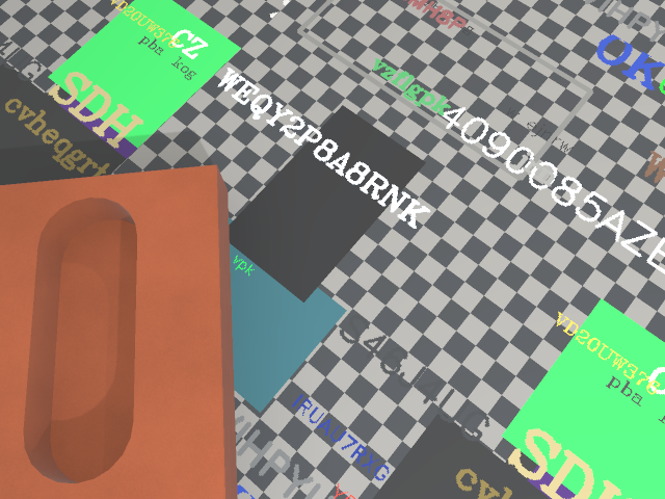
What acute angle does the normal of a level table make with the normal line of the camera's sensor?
Approximately 21°.
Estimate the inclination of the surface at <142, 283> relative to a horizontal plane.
Approximately 0°.
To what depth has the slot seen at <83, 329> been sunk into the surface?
Approximately 2.5 centimetres.
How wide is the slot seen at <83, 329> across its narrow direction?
Approximately 4.5 centimetres.
